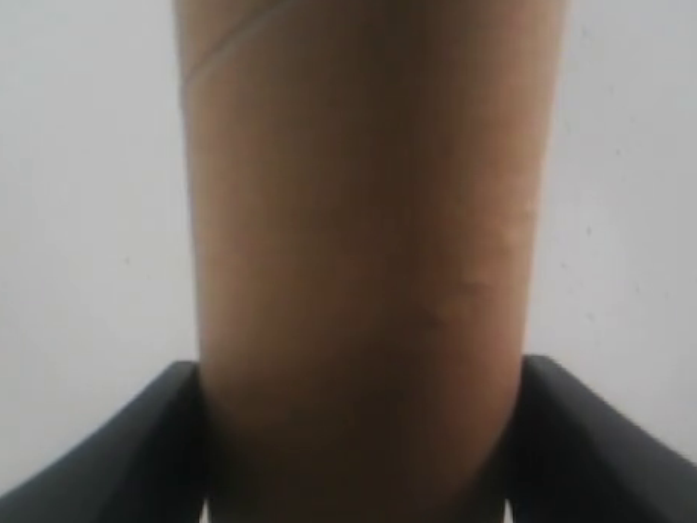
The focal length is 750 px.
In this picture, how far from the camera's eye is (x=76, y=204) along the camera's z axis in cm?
55.7

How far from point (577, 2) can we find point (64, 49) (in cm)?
36.9

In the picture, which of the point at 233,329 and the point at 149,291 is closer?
the point at 233,329

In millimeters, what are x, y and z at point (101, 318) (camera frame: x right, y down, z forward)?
(-189, 44, 579)

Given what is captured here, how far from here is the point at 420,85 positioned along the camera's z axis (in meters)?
0.082

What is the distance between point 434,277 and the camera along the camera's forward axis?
3.55 inches

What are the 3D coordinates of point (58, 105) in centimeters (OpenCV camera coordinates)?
(-20.7, -11.2, 53.9)

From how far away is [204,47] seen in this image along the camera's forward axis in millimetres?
87

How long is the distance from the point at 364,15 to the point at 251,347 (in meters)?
0.043

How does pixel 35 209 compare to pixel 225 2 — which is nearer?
pixel 225 2

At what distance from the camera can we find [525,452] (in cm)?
10.9

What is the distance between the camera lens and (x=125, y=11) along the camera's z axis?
1.706ft

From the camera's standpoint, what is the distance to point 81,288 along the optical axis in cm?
57.3

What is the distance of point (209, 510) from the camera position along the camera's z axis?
0.386 ft

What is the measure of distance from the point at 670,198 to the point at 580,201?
67 millimetres

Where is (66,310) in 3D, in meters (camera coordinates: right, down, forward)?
(-0.215, 0.038, 0.579)

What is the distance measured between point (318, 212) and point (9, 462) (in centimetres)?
61.7

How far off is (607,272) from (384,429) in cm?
53.3

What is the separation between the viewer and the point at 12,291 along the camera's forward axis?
576 millimetres

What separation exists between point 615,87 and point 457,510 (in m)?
0.517

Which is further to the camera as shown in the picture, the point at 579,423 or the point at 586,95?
the point at 586,95
